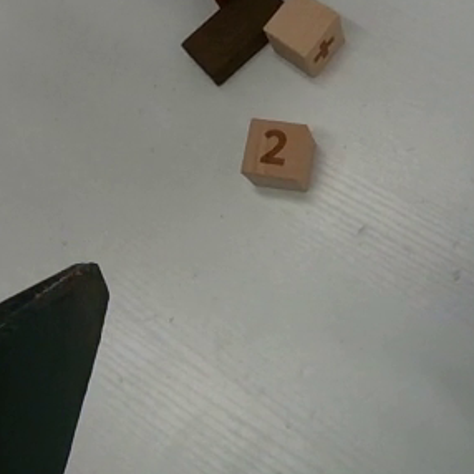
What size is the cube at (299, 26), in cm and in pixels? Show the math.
Real size ~ 3.8 cm
Opposite edges: (279, 11), (334, 53)
Apparent size = sqrt((334 - 279)**2 + (53 - 11)**2) = 69 px
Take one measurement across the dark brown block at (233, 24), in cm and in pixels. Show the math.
Real size ~ 3.2 cm
Opposite edges: (219, 10), (258, 51)
Apparent size = sqrt((258 - 219)**2 + (51 - 10)**2) = 57 px
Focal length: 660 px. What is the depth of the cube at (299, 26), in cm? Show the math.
Depth = focal length * real size / apparent size = 660 * 3.8 / 69 = 36.3 cm
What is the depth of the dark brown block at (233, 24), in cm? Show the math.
Depth = focal length * real size / apparent size = 660 * 3.2 / 57 = 37.1 cm
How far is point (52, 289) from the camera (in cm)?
12.4
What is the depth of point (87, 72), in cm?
39.4
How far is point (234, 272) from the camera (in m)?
0.352
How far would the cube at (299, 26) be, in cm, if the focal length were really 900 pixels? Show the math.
Depth = focal length * real size / apparent size = 900 * 3.8 / 69 = 49.6 cm
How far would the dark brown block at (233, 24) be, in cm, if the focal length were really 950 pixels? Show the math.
Depth = focal length * real size / apparent size = 950 * 3.2 / 57 = 53.3 cm
